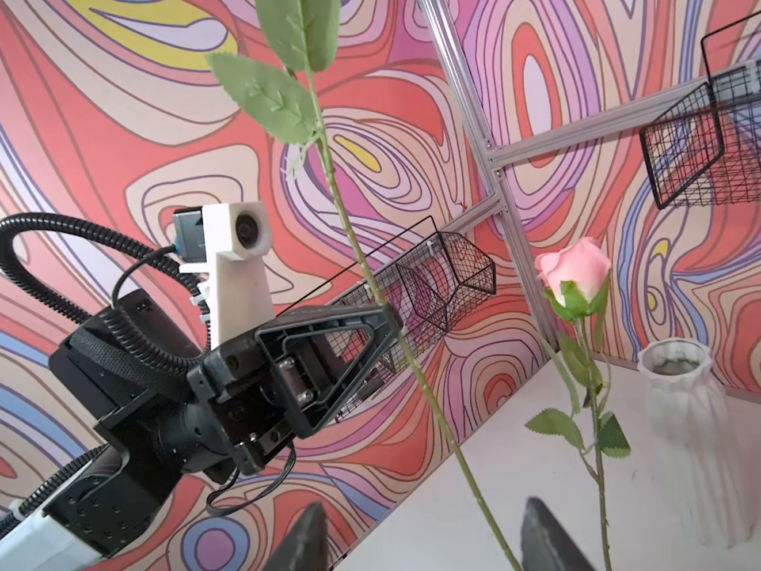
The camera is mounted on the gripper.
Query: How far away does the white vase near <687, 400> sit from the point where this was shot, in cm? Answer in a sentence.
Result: From where the picture was taken, the white vase near <687, 400> is about 40.2 centimeters away.
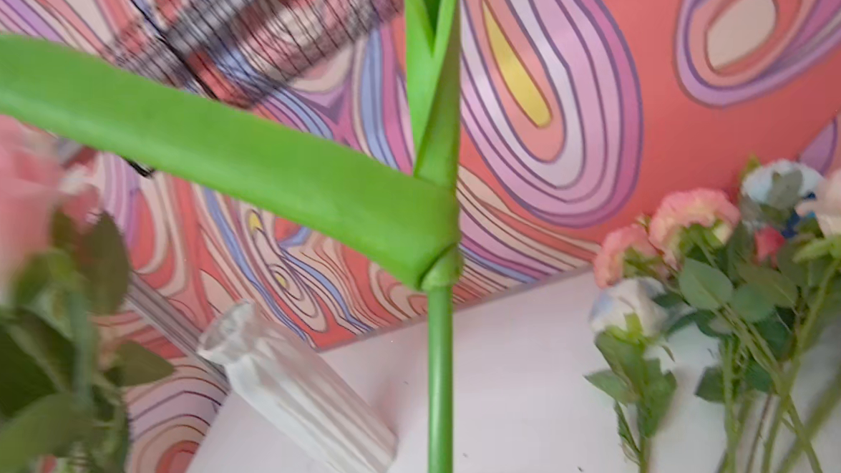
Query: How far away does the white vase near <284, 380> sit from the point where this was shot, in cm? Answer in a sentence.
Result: From where the picture was taken, the white vase near <284, 380> is about 47.0 centimeters away.
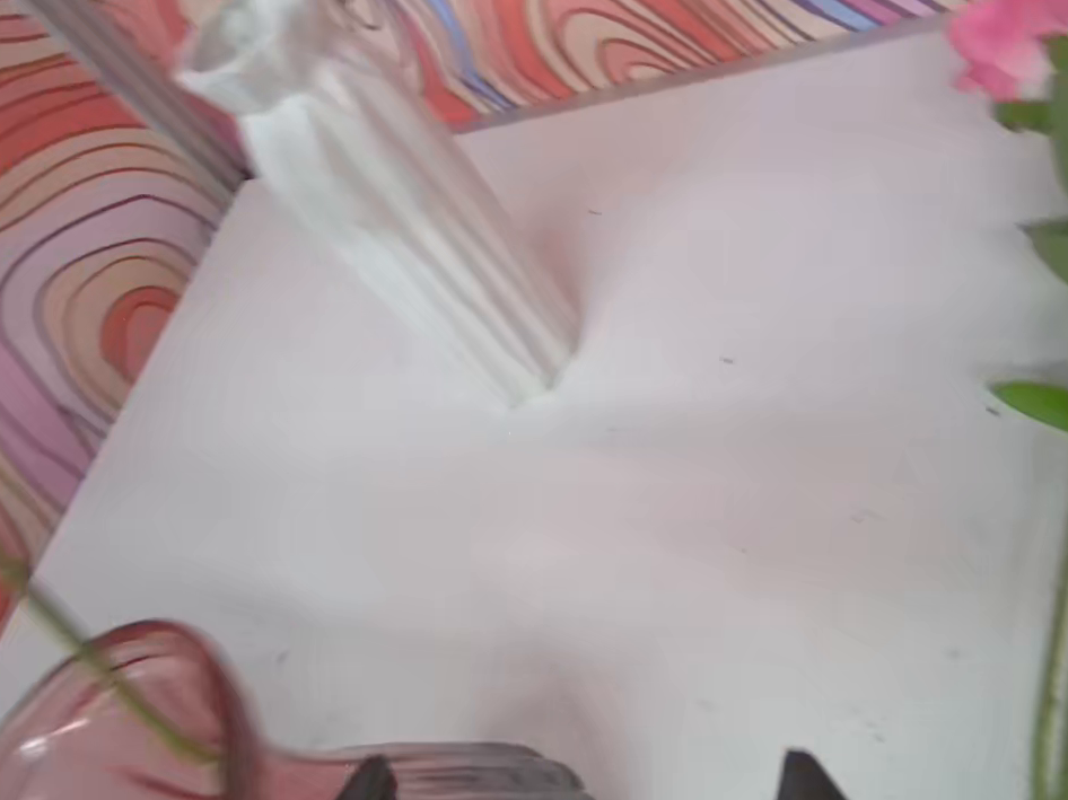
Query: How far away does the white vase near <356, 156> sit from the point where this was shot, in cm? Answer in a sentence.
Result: From where the picture was taken, the white vase near <356, 156> is about 32.5 centimeters away.
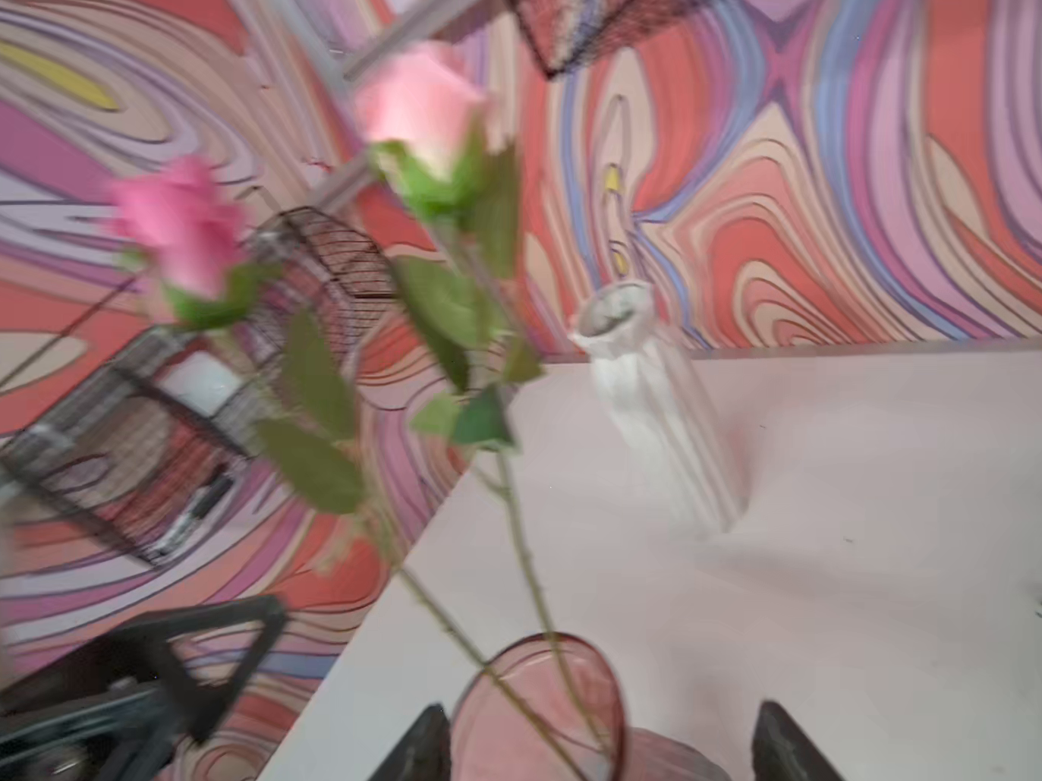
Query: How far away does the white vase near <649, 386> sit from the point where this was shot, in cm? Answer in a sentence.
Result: From where the picture was taken, the white vase near <649, 386> is about 39.0 centimeters away.
